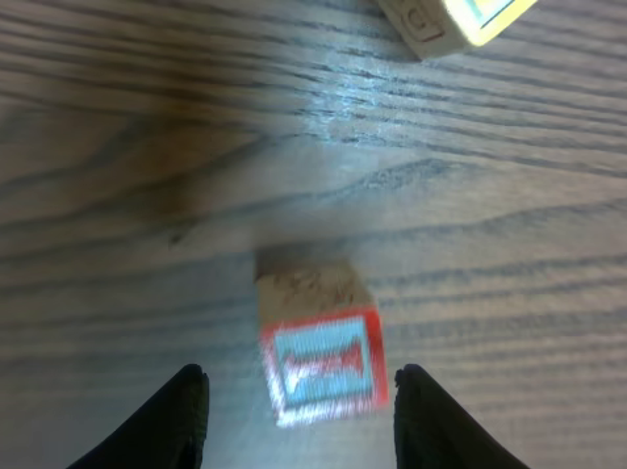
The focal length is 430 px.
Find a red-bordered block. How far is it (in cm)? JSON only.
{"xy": [322, 350], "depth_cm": 10.1}
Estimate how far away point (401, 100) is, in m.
0.118
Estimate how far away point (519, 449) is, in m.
0.160
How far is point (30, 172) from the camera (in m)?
0.114
